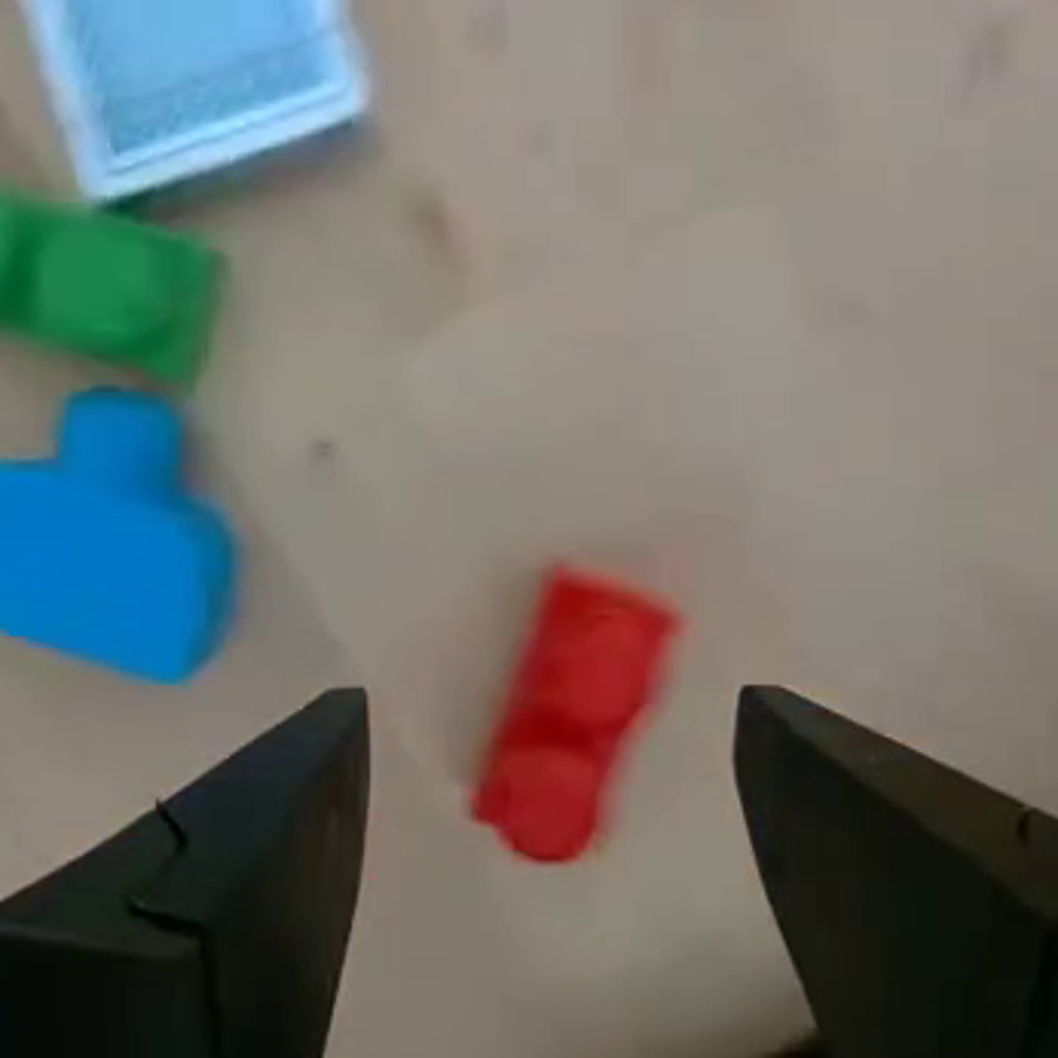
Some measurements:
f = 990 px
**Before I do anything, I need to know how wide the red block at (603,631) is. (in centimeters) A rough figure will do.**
3 centimeters

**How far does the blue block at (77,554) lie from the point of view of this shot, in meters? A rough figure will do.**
0.21 meters

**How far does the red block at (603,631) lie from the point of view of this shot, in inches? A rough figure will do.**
9 inches

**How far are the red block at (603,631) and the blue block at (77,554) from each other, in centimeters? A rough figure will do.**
12 centimeters

